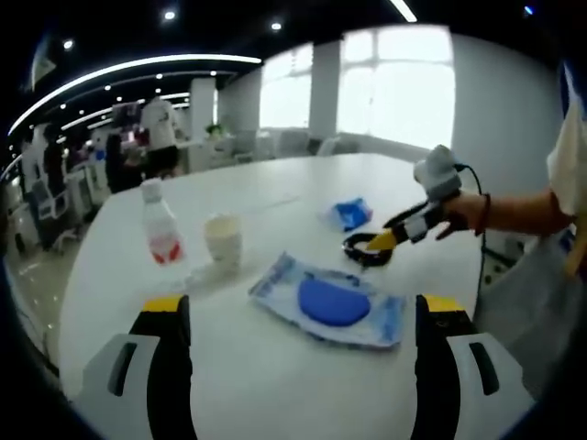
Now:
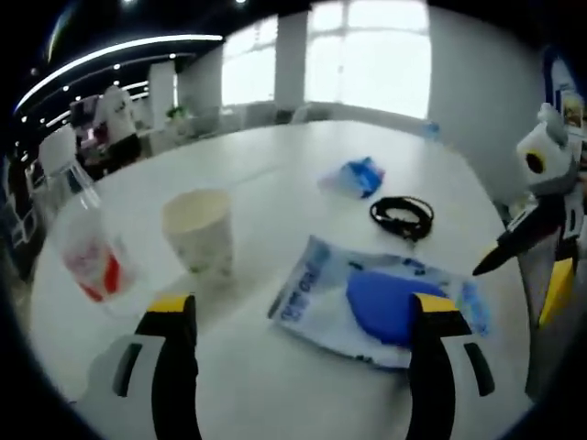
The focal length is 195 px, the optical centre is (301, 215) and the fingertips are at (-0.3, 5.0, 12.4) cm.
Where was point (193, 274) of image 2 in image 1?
[216, 261]
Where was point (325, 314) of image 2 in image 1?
[282, 299]
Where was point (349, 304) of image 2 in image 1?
[298, 296]
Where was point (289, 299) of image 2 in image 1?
[262, 286]
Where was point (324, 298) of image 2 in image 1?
[283, 289]
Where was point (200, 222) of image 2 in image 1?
[223, 234]
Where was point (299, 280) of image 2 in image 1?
[270, 277]
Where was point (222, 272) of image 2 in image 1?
[233, 263]
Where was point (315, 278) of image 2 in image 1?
[280, 277]
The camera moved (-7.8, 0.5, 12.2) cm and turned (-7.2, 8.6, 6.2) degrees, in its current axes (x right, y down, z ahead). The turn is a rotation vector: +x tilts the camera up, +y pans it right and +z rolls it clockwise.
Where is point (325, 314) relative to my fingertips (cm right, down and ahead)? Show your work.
Same point in image 1: (282, 299)
Lens distortion: too large to triangulate
Estimated depth ~ 14.1 cm
Right of the camera ~ 1.9 cm
Down from the camera ~ 8.0 cm
Offset = (right, down, depth) - fingertips = (1.9, 8.0, 14.1) - (-0.3, 5.0, 12.4) = (2.2, 3.0, 1.7) cm
If I closed now, would that point be between the fingertips? no
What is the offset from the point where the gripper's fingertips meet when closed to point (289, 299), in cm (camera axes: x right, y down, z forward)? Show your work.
Same point in image 1: (262, 286)
Lens distortion: small
Without the rotation = (262, 286) rotated by (7.2, -8.6, -6.2) degrees = (239, 267)
Parallax in x = 239 - 289 = -50 px
Pixels from centre = 239 - 301 = -62 px
Depth = (focal length * move right - pixels from centre * move ahead) / parallax = (195 * (-7.8) - (-62) * 12.2) / (-50) = (-1521 - (-756.4)) / (-50) = -764.6 / (-50) = 15.3 cm
Right of the camera ~ -1.0 cm
Down from the camera ~ 7.1 cm
Offset = (right, down, depth) - fingertips = (-1.0, 7.1, 15.3) - (-0.3, 5.0, 12.4) = (-0.7, 2.1, 2.9) cm
If I closed now, would that point be between the fingertips? no
